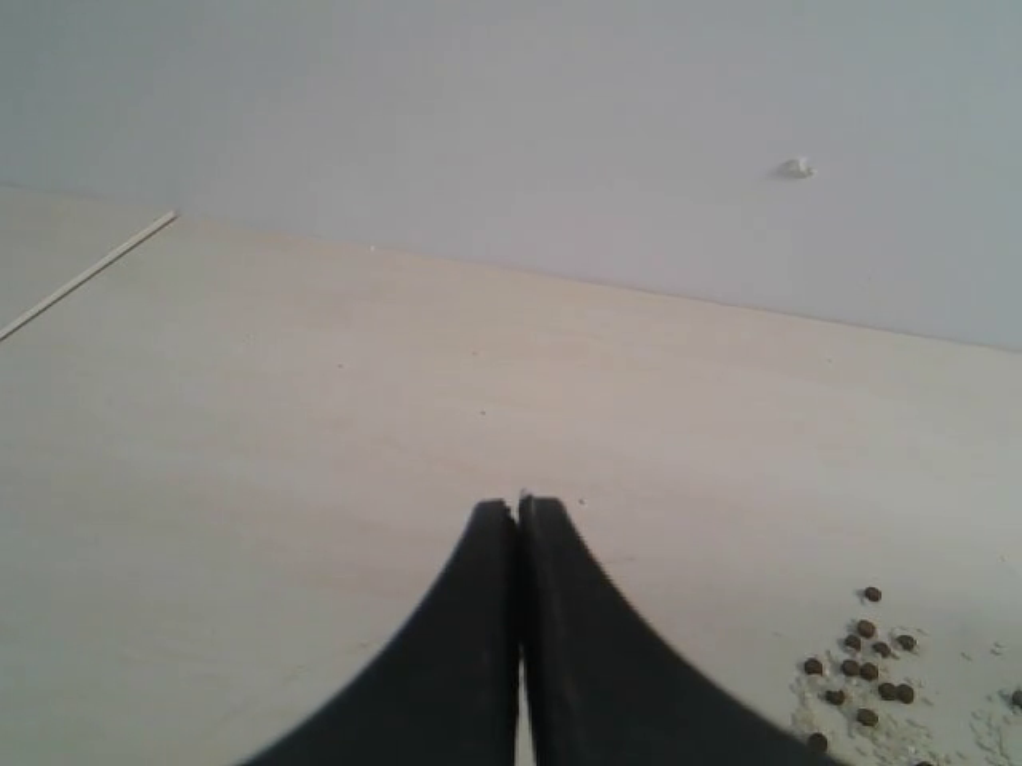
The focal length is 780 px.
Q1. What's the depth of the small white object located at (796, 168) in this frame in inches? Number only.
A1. 24.4

